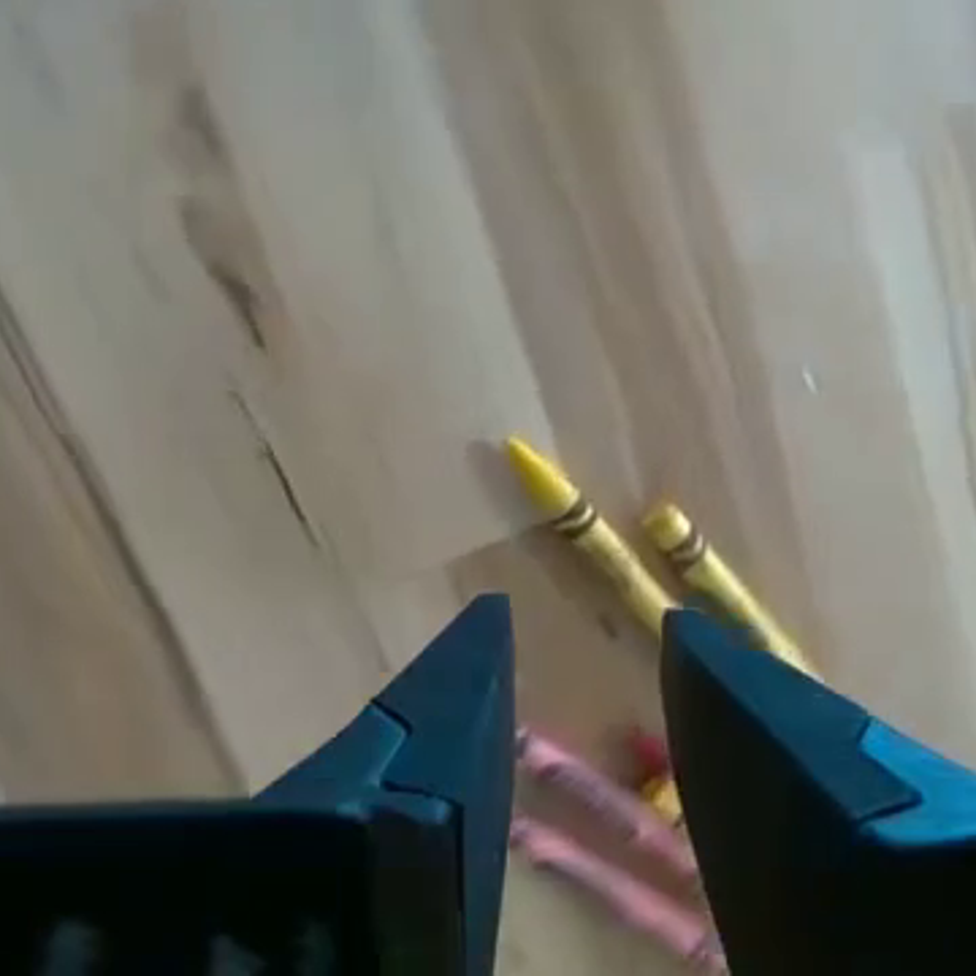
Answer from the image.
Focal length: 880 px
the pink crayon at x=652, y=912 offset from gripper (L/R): 2.0 centimetres right
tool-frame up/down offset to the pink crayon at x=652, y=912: 11.2 centimetres down
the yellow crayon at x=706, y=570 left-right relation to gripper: Right
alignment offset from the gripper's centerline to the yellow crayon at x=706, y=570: 3.1 centimetres right, then 3.3 centimetres down
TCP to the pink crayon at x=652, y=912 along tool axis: 6.4 centimetres
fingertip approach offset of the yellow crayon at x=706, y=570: 8.7 centimetres
